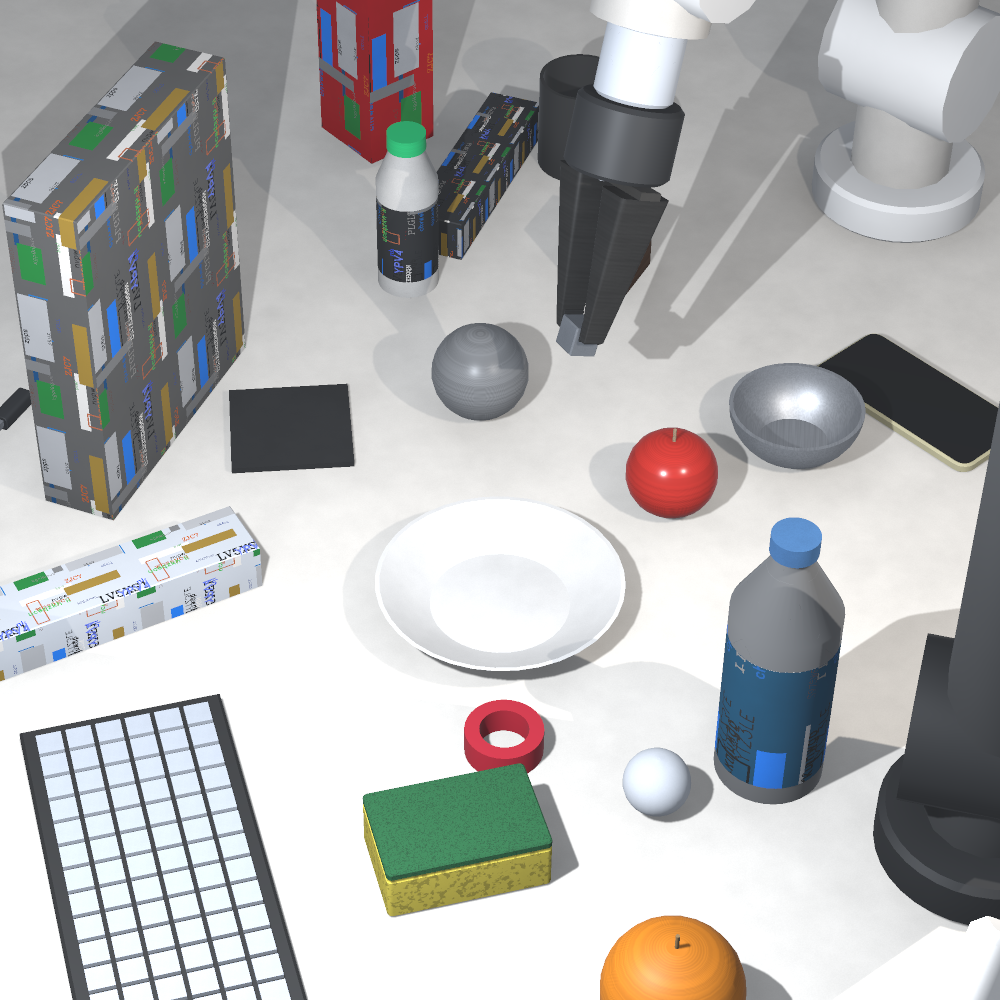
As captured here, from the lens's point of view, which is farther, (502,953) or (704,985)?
(502,953)

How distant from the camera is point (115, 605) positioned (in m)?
1.669

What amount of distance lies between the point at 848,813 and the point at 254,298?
663 millimetres

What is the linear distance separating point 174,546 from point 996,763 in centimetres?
57.8

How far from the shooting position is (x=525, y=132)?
208.8cm

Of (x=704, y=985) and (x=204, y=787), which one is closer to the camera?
(x=704, y=985)

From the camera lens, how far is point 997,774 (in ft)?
4.764

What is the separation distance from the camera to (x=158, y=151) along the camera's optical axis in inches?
66.40

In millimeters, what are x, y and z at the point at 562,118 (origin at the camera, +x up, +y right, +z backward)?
(310, 51, -2048)

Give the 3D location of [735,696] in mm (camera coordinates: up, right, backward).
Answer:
(-120, 144, -1544)

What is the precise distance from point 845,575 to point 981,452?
16.4 centimetres

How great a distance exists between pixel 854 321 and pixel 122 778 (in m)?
0.708

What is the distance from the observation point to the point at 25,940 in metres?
1.503

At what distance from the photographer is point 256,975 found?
146.5 cm

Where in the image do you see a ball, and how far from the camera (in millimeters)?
(480, 371), 1811 millimeters

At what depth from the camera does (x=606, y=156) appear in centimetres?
166.1

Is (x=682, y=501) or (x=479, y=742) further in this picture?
(x=682, y=501)

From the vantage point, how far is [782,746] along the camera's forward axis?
1552 millimetres
